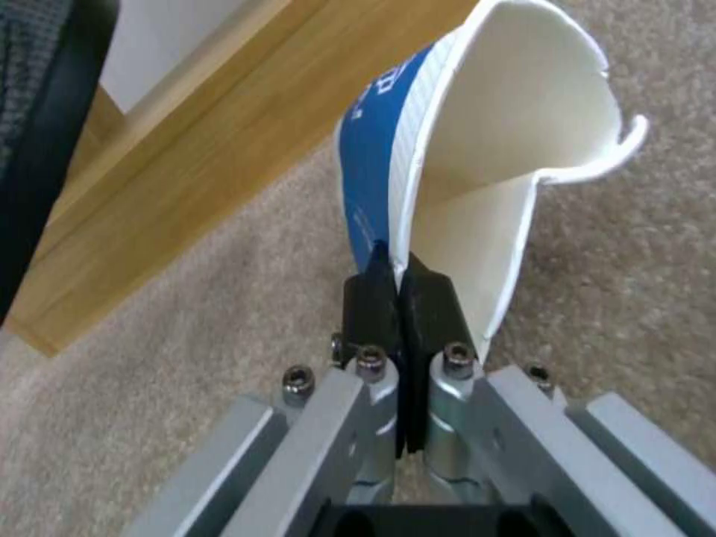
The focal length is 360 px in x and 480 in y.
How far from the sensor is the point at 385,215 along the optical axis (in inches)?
5.45

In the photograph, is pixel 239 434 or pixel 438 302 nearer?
pixel 239 434

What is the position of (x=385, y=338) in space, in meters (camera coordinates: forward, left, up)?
(0.101, -0.007, -0.015)

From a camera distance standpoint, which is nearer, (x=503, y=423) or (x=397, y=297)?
(x=503, y=423)

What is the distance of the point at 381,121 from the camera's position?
137mm

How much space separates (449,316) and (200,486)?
0.073m

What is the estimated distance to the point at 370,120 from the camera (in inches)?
5.66

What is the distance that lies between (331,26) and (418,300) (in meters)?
0.247

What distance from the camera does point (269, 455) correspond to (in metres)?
0.078

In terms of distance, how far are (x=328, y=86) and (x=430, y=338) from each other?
0.856ft

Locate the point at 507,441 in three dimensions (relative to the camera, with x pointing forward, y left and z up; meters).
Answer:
(0.075, -0.031, -0.027)

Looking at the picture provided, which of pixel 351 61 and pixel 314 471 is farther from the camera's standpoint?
pixel 351 61

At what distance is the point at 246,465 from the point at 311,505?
16 mm

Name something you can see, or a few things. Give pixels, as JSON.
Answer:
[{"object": "cup", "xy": [477, 149]}]

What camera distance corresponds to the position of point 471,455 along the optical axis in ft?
0.295

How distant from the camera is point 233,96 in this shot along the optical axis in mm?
312

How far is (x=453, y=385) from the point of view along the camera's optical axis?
0.294ft

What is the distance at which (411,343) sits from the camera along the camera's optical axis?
0.340 feet
